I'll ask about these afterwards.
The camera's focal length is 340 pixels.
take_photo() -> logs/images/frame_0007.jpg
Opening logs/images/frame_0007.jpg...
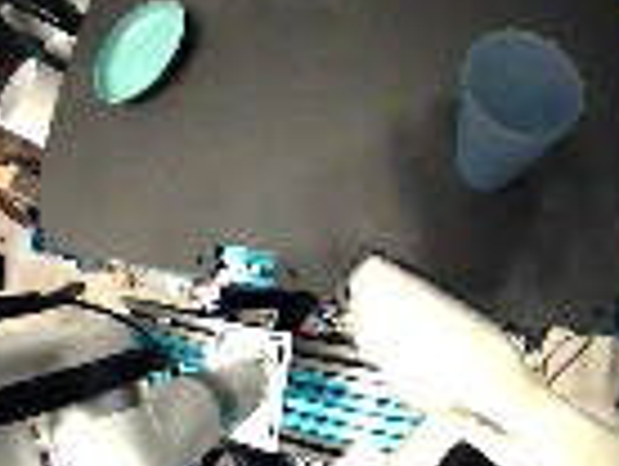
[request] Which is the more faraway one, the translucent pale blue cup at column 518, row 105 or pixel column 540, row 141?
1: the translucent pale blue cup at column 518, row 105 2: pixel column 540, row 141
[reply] 1
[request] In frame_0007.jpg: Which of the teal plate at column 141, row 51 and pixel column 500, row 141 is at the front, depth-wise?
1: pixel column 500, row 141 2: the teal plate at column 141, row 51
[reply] 1
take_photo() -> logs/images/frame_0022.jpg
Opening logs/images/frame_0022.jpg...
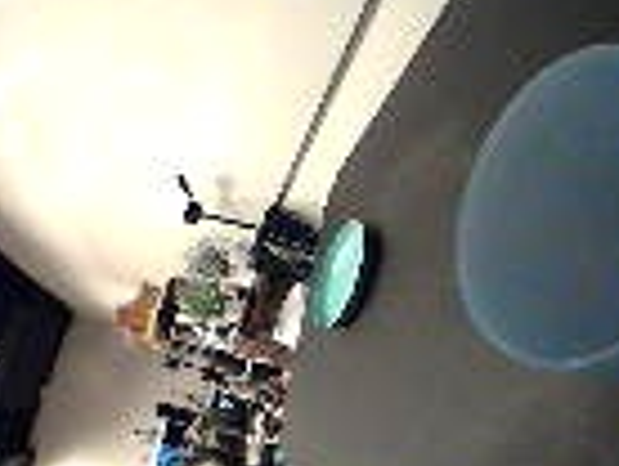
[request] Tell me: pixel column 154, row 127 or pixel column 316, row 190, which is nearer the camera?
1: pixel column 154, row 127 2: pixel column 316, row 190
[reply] 1
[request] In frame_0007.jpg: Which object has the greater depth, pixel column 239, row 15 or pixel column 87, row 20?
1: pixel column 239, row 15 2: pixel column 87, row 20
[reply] 2
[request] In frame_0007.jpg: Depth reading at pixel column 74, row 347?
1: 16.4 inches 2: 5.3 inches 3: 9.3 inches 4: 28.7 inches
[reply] 3
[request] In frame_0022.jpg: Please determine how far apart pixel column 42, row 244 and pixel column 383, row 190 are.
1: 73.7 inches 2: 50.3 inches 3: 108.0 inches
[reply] 3
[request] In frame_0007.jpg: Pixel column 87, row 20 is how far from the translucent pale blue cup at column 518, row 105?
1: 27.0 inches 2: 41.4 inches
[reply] 2
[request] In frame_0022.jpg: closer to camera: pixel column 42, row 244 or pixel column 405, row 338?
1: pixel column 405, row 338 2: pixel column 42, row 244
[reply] 1
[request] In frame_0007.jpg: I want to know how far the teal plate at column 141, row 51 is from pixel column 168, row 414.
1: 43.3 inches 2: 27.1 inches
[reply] 2
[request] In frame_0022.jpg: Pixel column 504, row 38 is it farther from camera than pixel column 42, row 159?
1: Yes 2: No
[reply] 2
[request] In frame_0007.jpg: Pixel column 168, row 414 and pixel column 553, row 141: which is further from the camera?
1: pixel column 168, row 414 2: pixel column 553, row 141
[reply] 1
